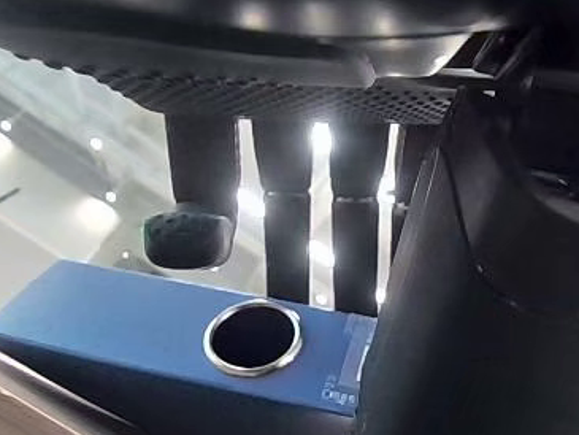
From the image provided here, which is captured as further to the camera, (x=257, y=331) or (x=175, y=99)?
(x=257, y=331)

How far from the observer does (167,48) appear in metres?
0.061

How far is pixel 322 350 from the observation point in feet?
0.360

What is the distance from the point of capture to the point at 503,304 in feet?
0.150

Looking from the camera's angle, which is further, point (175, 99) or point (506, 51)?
point (175, 99)

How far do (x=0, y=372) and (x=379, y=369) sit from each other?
0.292 feet

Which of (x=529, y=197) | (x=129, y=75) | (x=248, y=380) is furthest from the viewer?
(x=248, y=380)

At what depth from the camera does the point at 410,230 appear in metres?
0.060

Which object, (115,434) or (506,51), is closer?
(506,51)

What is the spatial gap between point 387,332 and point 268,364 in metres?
0.053

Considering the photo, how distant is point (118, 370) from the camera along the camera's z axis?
4.26 inches

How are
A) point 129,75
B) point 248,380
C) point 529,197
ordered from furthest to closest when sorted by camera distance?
point 248,380, point 129,75, point 529,197

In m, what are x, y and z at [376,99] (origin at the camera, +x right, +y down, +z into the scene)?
(0.016, -0.021, 0.088)

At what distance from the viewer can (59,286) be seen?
12.4 centimetres

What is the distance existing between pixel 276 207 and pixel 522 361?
0.393 feet

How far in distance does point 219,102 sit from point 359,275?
0.078m

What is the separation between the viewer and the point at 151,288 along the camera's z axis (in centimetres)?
12.3

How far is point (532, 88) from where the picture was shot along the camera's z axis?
47mm

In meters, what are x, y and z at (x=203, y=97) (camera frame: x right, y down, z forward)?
(-0.015, -0.021, 0.091)

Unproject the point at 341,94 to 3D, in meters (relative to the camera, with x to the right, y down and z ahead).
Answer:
(0.010, -0.022, 0.088)

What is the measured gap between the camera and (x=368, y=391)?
0.068m
